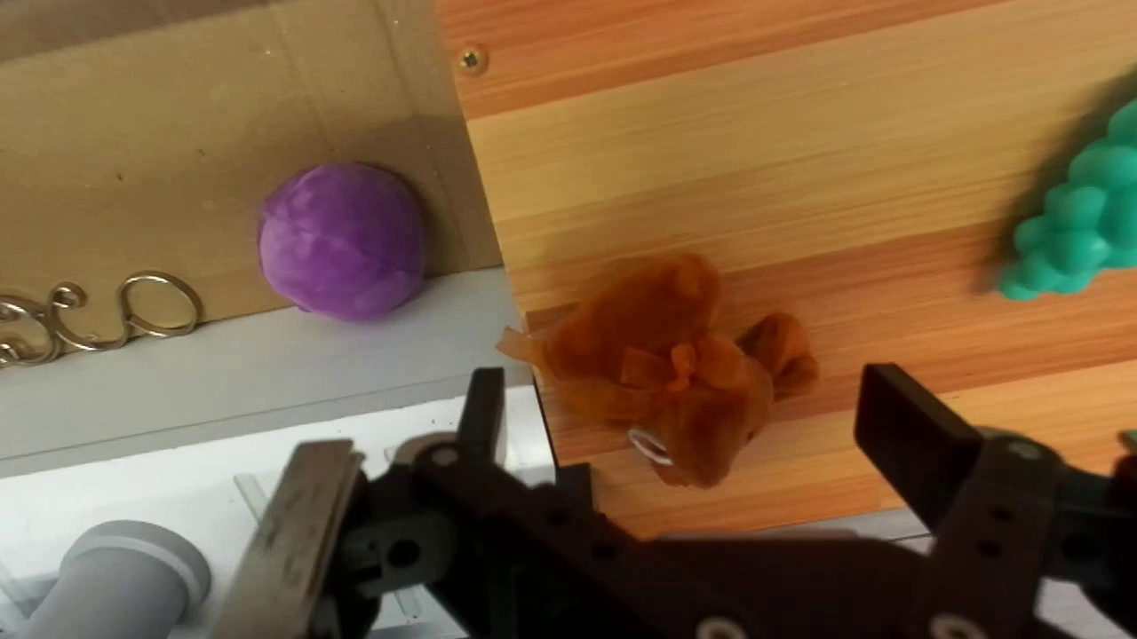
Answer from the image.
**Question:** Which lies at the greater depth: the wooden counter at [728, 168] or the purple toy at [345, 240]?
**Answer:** the purple toy

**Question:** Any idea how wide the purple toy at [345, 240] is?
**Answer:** around 6.4 cm

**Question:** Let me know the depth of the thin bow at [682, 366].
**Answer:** around 17.7 cm

